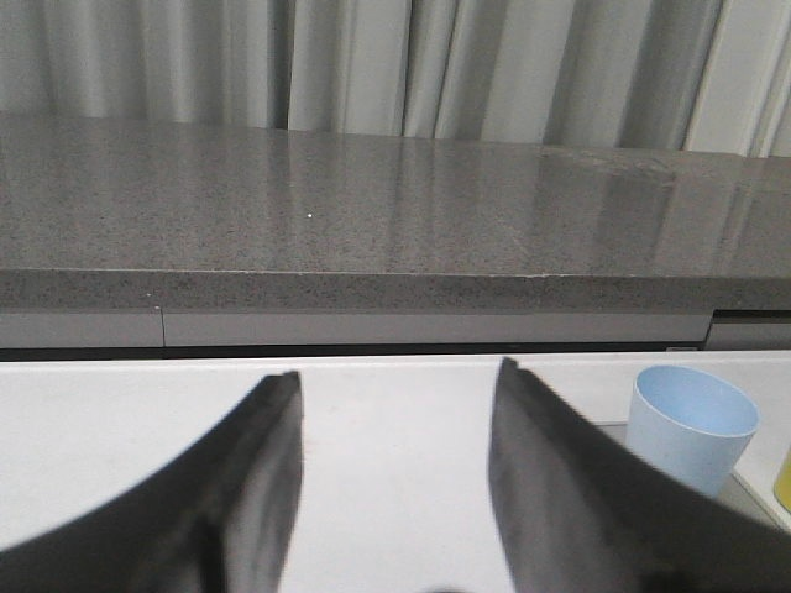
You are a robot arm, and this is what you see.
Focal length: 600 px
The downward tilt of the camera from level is 28 deg.
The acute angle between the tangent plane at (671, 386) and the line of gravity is 22 deg.
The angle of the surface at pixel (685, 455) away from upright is 10 deg.
